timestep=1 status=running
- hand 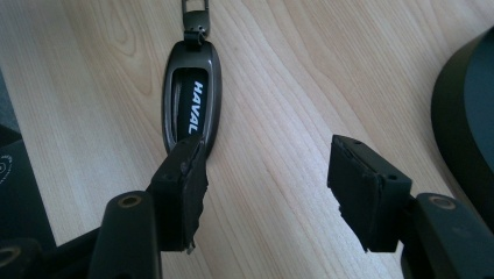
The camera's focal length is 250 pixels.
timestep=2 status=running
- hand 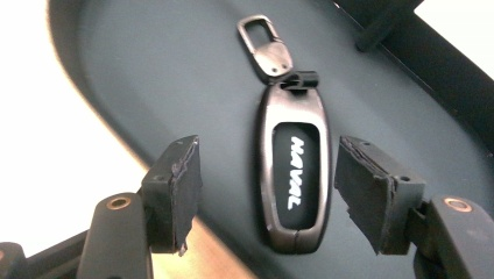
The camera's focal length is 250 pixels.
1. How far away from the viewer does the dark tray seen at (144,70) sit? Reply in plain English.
From the lens, the dark tray seen at (144,70) is about 149 millimeters away.
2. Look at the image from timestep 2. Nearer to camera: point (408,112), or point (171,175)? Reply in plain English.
Comparing how far point (408,112) and point (171,175) are from the camera, the nearer is point (171,175).
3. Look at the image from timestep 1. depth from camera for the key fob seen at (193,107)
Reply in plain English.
From where the picture was taken, the key fob seen at (193,107) is about 176 millimeters away.
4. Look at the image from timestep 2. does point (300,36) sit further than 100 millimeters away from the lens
Yep.
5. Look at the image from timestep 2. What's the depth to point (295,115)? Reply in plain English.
Looking through the camera, point (295,115) is about 129 millimeters away.
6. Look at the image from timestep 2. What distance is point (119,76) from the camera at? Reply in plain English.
Point (119,76) appears at a camera distance of 147 millimeters.
